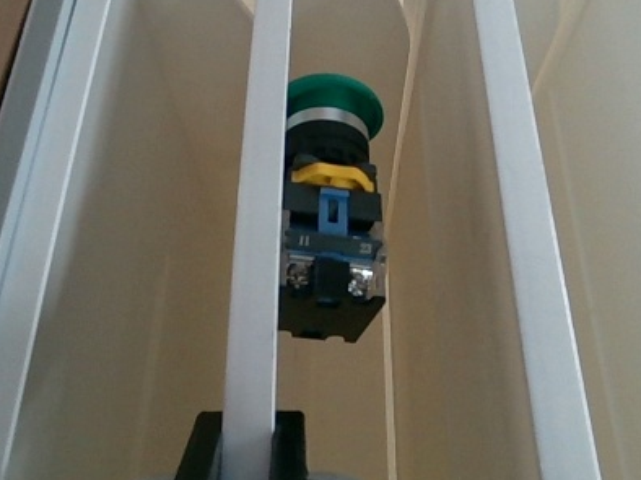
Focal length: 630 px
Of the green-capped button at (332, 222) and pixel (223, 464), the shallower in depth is pixel (223, 464).
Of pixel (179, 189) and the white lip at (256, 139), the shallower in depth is the white lip at (256, 139).
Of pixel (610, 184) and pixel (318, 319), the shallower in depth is pixel (318, 319).
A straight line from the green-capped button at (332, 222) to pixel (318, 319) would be 28 mm long.
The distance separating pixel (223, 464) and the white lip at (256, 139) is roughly 87 mm.
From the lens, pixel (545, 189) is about 162 mm away.
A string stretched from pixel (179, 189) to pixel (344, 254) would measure 155 mm.
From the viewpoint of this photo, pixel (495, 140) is 169 mm away.
